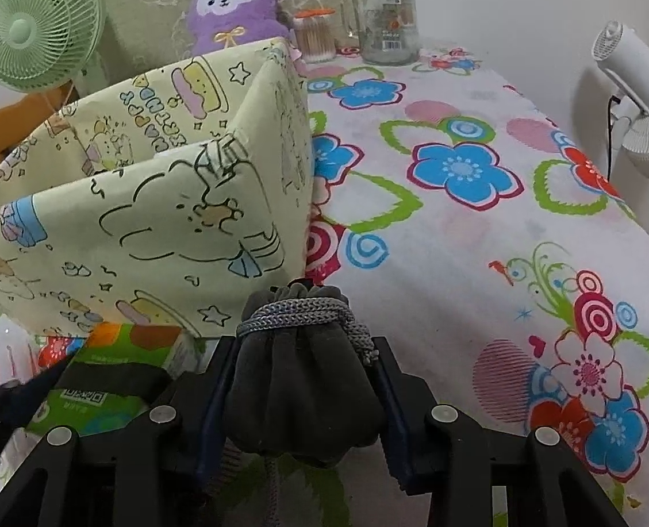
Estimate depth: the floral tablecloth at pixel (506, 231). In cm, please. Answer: 18.1 cm, roughly.
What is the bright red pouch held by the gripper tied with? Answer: The pouch is dark grey rather than bright red, and it is tied with a grey cord.
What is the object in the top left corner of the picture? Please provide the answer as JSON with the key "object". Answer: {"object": "green fan"}
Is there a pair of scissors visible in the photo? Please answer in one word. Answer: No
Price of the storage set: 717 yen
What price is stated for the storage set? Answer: 717 yen
